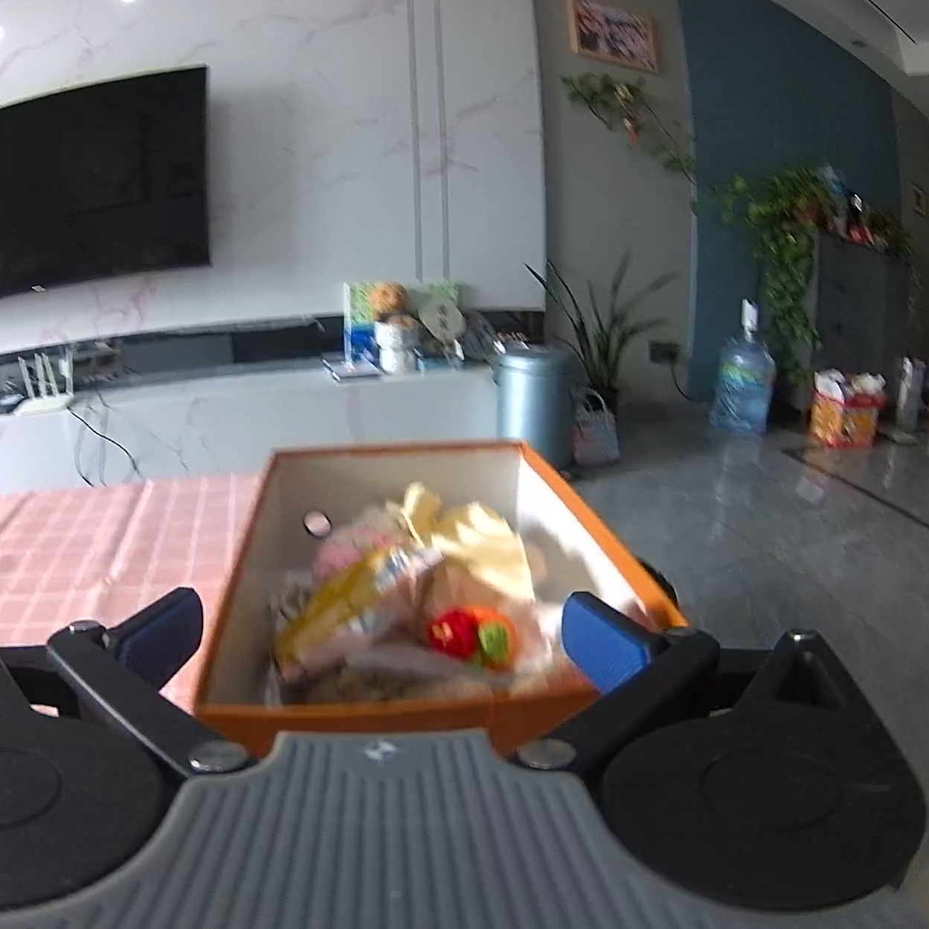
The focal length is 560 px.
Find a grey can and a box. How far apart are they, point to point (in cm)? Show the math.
Grey can: pixel (532, 377), depth ≈ 155.6 cm
Box: pixel (503, 475), depth ≈ 47.0 cm
Difference across the image ≈ 40.9 cm
Depth difference = 155.6 - 47.0 = 108.6 cm
Total distance = sqrt(difference across the image^2 + depth difference^2) = sqrt(40.9^2 + 108.6^2) = 116.0 cm
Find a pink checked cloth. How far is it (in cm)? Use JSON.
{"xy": [101, 553], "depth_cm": 50.6}
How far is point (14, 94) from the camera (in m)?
1.318
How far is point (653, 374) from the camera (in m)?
2.164
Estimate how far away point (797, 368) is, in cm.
201.5
